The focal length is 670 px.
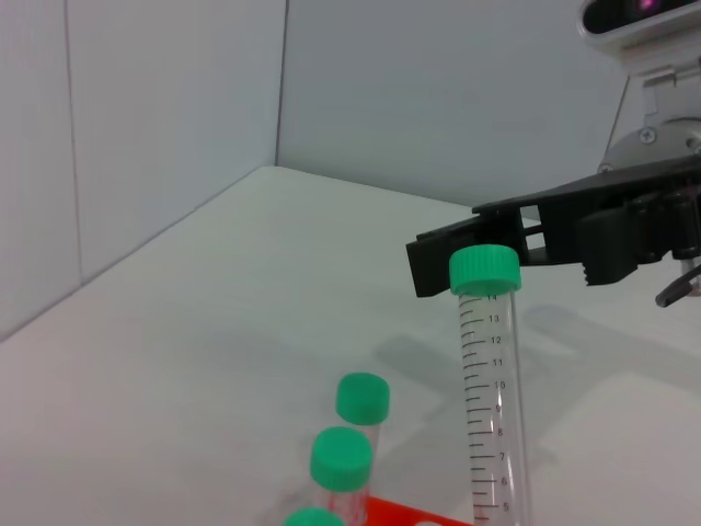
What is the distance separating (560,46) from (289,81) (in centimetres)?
29.0

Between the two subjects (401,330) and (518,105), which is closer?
(401,330)

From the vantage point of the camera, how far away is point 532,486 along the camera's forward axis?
391 millimetres

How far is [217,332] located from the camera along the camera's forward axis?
1.579 ft

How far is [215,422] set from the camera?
15.72 inches

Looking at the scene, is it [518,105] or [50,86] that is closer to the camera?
[50,86]

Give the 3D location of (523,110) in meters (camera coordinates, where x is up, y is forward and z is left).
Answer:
(0.165, 0.707, -0.190)

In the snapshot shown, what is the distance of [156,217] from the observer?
579 millimetres

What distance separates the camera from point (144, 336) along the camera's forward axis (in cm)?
46.3

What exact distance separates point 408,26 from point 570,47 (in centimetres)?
16.4

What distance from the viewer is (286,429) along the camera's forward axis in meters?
0.402

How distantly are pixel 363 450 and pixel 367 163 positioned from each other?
577 millimetres

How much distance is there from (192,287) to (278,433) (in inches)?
6.88

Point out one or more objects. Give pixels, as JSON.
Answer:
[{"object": "cap", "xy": [484, 270]}]

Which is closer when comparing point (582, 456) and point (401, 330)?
point (582, 456)

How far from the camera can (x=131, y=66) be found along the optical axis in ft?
1.586

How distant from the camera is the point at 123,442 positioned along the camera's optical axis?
37.5 centimetres

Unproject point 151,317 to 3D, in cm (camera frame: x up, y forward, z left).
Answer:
(-3.7, 48.6, 13.9)
